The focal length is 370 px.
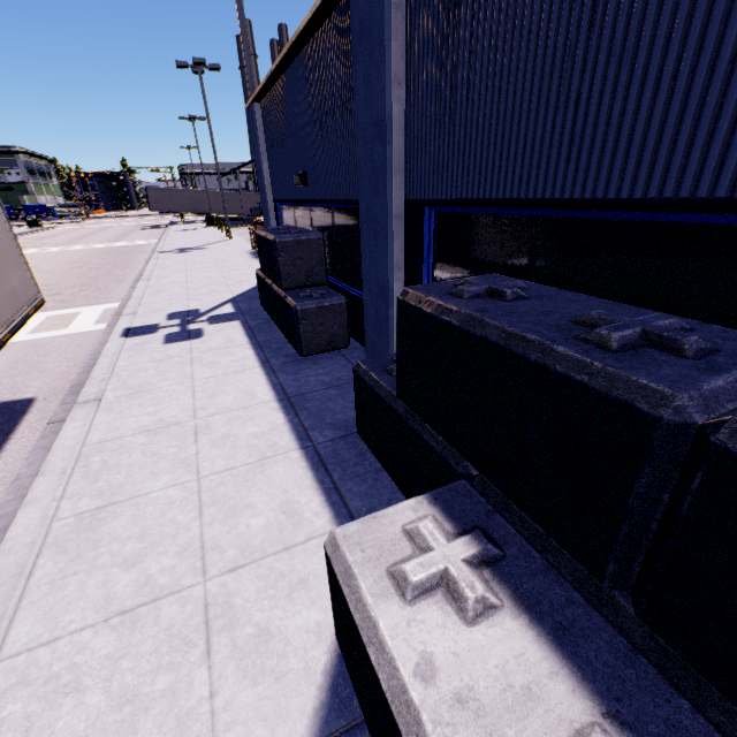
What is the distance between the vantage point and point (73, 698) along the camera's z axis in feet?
7.13

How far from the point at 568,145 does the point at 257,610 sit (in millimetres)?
3908

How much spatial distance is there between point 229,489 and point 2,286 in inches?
176

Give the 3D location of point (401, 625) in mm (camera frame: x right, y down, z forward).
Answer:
(138, 1084, 1552)

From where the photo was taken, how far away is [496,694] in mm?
1328

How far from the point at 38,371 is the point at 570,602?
30.2 feet

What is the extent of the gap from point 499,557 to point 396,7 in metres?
5.04

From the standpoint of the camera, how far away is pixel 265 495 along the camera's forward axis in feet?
11.8

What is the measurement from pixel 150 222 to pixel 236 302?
5760 centimetres

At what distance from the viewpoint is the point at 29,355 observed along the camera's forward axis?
26.1 ft

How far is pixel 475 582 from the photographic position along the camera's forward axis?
5.43 ft

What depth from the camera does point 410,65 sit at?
12.9 ft

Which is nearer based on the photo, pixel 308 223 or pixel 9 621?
pixel 9 621

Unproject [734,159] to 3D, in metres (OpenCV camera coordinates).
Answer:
(1.80, -1.03, 1.82)

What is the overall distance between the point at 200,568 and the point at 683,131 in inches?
167

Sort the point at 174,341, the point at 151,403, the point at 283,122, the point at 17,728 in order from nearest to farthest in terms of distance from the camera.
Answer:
the point at 17,728 → the point at 151,403 → the point at 174,341 → the point at 283,122

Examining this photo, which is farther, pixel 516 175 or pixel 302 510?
pixel 302 510

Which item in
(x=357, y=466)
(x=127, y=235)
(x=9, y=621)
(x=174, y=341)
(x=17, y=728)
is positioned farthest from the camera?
(x=127, y=235)

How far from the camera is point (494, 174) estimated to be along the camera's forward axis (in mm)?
3203

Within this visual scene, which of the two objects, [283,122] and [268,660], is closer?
[268,660]

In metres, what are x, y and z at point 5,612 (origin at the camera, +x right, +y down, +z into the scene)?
(-2.59, 1.74, 2.63)

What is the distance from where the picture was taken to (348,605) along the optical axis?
5.63 feet

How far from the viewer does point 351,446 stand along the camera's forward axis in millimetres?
4234
